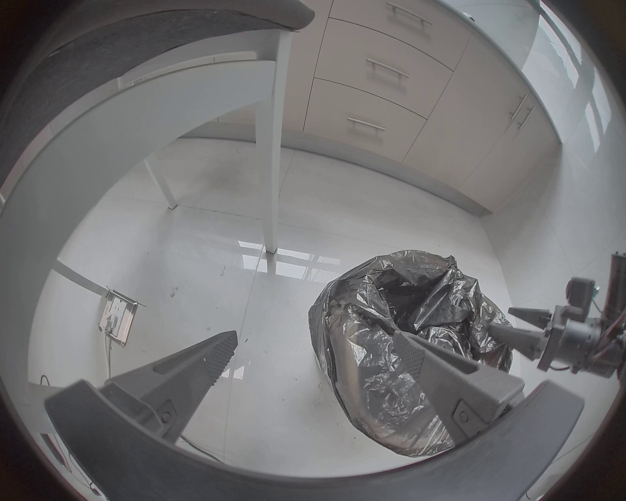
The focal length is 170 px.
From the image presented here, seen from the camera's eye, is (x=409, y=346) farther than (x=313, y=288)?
No

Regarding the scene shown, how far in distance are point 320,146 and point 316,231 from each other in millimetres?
466

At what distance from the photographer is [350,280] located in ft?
0.586

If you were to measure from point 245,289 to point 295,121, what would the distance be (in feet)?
2.081

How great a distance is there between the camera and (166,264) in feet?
1.159

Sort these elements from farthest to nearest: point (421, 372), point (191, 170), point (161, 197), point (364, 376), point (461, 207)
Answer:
point (461, 207) → point (191, 170) → point (161, 197) → point (364, 376) → point (421, 372)

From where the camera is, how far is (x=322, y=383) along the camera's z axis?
0.992 ft

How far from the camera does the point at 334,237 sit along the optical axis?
506mm

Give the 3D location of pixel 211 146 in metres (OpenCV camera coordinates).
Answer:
(-0.466, -0.485, 0.635)

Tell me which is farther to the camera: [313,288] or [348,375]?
[313,288]

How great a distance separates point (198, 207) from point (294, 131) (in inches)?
20.07

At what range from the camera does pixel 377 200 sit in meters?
0.648

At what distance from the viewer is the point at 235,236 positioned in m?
0.438

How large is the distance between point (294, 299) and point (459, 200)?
1122 mm

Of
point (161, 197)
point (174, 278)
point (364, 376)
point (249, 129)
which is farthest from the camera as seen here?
point (249, 129)

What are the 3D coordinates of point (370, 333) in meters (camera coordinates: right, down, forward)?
(0.050, 0.071, 0.133)

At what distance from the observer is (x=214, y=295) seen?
1.147 feet

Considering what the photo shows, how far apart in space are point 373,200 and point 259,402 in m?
0.725

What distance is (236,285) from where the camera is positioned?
37.3cm

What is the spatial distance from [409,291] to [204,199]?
1.967 ft

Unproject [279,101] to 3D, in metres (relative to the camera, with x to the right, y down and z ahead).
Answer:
(-0.036, -0.167, 0.148)

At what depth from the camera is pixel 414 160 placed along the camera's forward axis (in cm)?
63.2

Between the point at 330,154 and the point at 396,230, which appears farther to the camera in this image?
the point at 330,154
